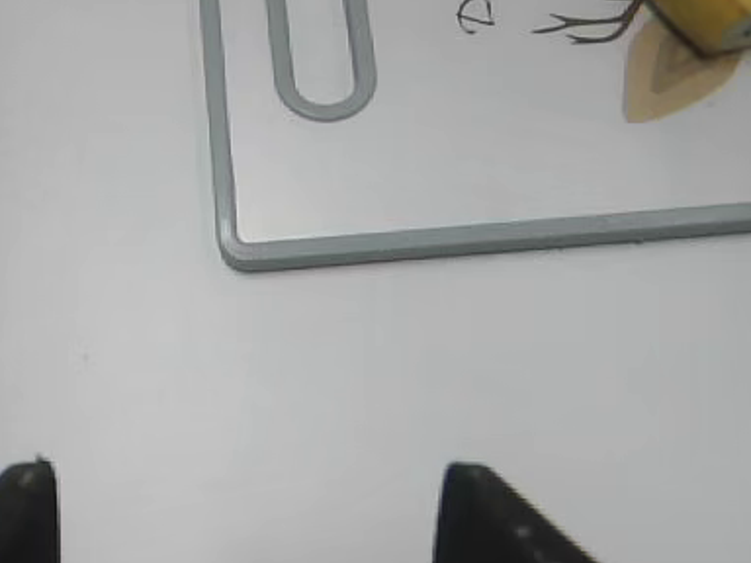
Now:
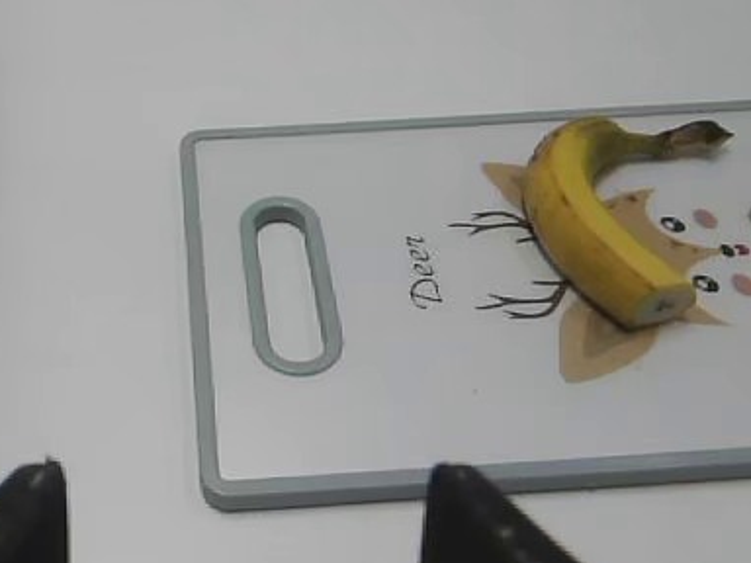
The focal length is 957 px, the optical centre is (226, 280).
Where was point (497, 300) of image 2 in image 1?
[558, 21]
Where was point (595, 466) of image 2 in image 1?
[647, 220]
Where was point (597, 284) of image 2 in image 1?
[679, 2]
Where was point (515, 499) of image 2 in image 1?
[555, 256]
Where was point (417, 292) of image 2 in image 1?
[466, 12]
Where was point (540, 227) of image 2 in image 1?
out of view
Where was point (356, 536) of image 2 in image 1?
[382, 299]
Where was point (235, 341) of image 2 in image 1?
[254, 77]
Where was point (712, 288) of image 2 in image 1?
out of view
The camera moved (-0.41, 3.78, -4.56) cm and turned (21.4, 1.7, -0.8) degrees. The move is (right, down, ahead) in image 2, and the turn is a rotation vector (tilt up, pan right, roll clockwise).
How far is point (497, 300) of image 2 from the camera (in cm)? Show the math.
In image 1: (558, 21)
Lens distortion: small
With the camera's turn undone = (558, 21) rotated by (-21.4, -1.7, 0.8) degrees = (518, 390)
Parallax in y = 390 - 300 = 90 px
Pixels from centre = 390 - 280 = 110 px
Depth = (focal length · move down - pixels from centre · move ahead) / parallax = (957 · 3.78 - 110 · (-4.56)) / 90 = (3617.46 - (-501.6)) / 90 = 4119.06 / 90 = 45.8 cm
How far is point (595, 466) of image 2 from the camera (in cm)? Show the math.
In image 1: (647, 220)
Lens distortion: small
With the camera's turn undone = (647, 220) rotated by (-21.4, -1.7, 0.8) degrees = (631, 592)
Parallax in y = 592 - 466 = 126 px
Pixels from centre = 592 - 280 = 312 px
Depth = (focal length · move down - pixels from centre · move ahead) / parallax = (957 · 3.78 - 312 · (-4.56)) / 126 = (3617.46 - (-1422.72)) / 126 = 5040.18 / 126 = 40.0 cm
